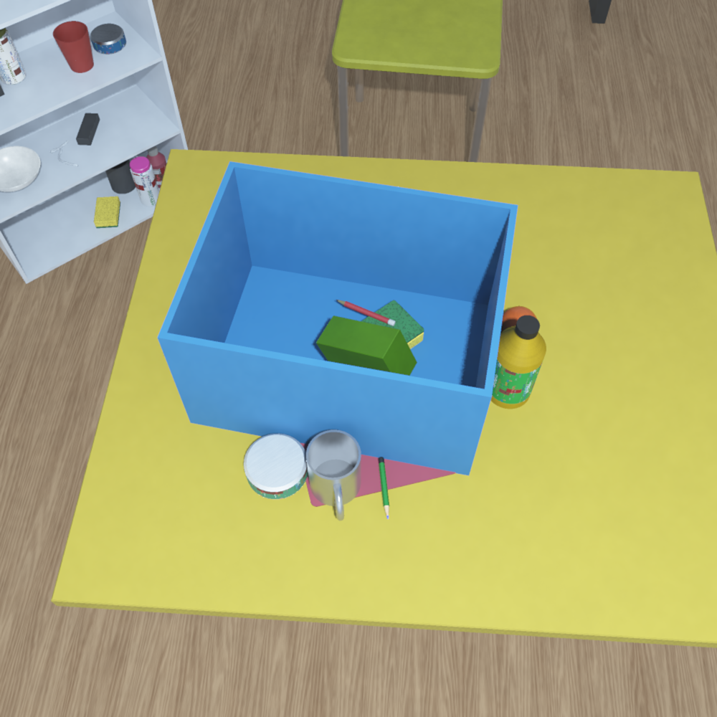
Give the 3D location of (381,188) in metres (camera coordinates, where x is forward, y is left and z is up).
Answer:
(1.079, -0.031, 0.231)

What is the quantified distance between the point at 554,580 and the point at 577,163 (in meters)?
1.792

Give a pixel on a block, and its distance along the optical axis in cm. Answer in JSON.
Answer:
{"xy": [366, 345], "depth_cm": 105.2}

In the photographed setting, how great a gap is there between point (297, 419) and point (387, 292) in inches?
11.82

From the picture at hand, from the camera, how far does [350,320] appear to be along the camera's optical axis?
3.580 ft

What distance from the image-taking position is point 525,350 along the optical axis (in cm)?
103.9

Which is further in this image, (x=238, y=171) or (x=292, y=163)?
(x=292, y=163)

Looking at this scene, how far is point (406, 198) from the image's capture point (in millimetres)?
1083

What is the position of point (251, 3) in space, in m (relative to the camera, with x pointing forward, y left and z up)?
(2.944, 0.396, 1.310)

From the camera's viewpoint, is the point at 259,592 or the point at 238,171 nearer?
the point at 259,592

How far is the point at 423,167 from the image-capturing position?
140.6cm

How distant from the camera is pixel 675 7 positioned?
293.0 cm

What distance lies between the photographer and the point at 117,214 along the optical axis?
2.362 m

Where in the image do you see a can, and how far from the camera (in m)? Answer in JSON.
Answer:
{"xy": [276, 466], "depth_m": 1.060}

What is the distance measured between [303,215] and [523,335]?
36.7 centimetres

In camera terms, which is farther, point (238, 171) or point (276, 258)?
point (276, 258)

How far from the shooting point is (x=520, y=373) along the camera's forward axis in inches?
41.87

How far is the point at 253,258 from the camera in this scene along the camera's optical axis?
126.8cm

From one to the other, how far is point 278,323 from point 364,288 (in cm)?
14.8
